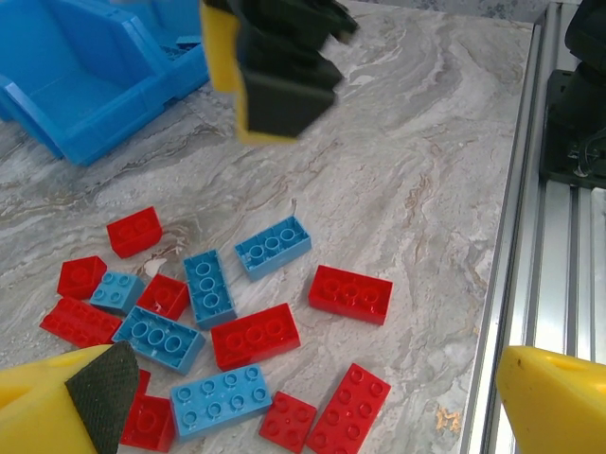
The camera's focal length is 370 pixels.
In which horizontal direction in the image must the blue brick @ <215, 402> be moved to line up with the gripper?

Right.

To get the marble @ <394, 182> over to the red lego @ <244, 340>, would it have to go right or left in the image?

Left.

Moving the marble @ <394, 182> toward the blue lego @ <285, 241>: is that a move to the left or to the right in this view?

Left.

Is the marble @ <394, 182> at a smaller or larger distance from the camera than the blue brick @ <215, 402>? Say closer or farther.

Farther.

